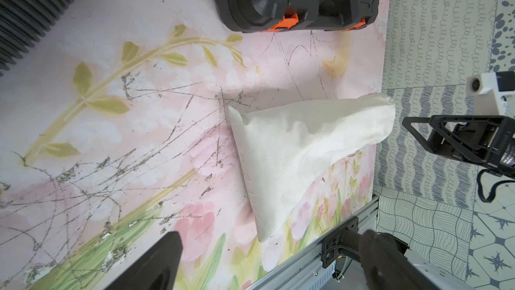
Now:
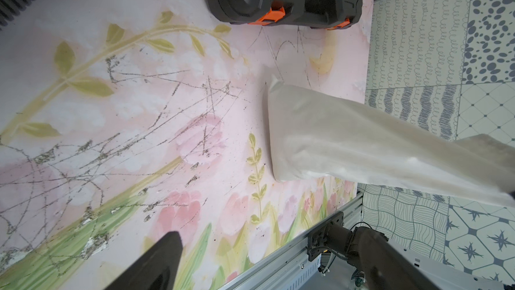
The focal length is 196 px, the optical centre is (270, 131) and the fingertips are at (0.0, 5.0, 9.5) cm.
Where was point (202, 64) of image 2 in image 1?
[214, 75]
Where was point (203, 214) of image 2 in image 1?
[217, 224]
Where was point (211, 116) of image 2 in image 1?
[224, 127]
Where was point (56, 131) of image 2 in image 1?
[76, 150]
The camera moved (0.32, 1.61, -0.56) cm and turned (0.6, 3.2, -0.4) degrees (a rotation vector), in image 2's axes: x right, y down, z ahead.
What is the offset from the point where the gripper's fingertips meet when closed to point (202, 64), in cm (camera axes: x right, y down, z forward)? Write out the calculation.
Same point in image 1: (214, 75)
Lens distortion: small, but non-square pixels can throw off triangulation
Depth by eye ≈ 25.9 cm
Right of the camera ≈ -9.0 cm
Down from the camera ≈ -8.2 cm
Offset = (right, down, depth) - fingertips = (-9.0, -8.2, 25.9) - (0.0, 5.0, 9.5) = (-9.0, -13.2, 16.4) cm
Between the fingers? no
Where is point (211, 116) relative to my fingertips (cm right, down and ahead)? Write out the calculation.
Same point in image 1: (224, 127)
Lens distortion: small, but non-square pixels can throw off triangulation
Depth by eye ≈ 27.4 cm
Right of the camera ≈ -8.3 cm
Down from the camera ≈ -1.9 cm
Offset = (right, down, depth) - fingertips = (-8.3, -1.9, 27.4) - (0.0, 5.0, 9.5) = (-8.3, -6.9, 17.9) cm
Between the fingers? no
